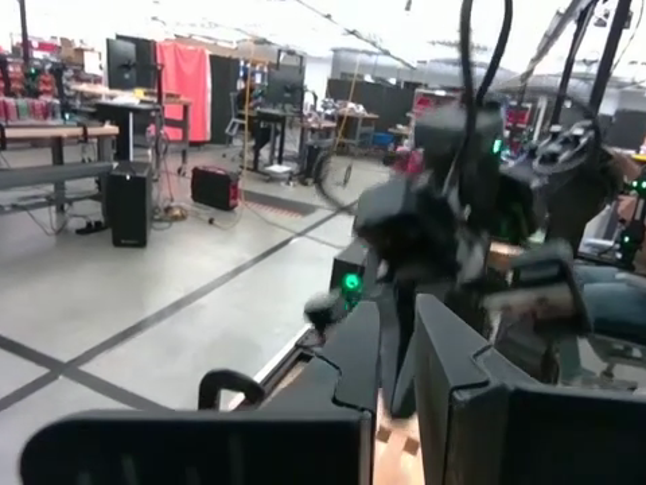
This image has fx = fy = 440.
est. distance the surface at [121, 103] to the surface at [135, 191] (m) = 0.98
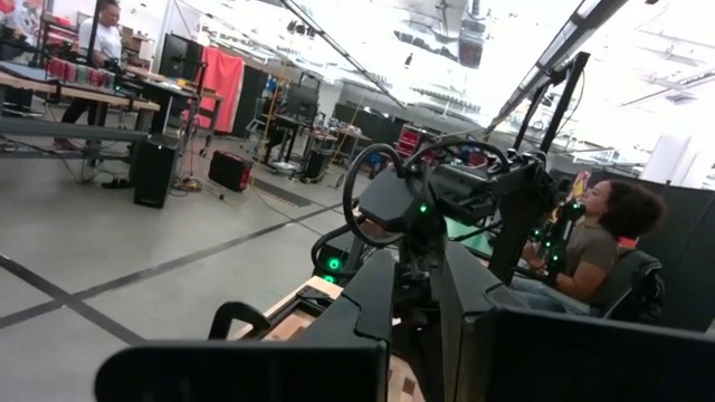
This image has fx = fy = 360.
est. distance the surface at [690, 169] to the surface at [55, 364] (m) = 5.55
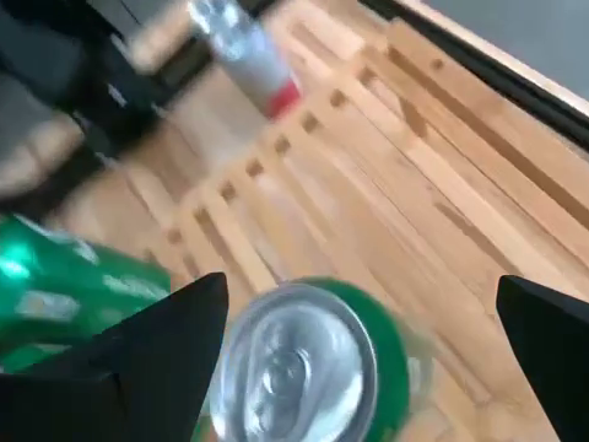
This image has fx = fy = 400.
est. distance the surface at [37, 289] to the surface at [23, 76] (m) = 0.40
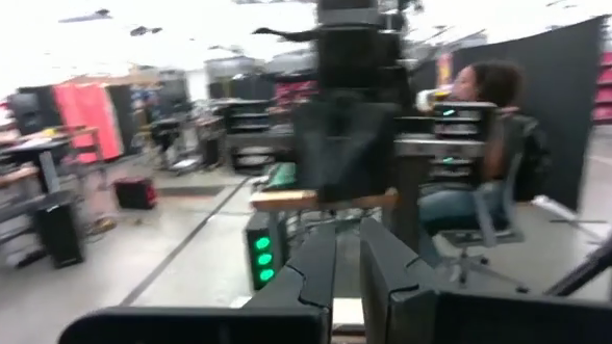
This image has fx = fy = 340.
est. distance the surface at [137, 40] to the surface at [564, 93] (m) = 5.32
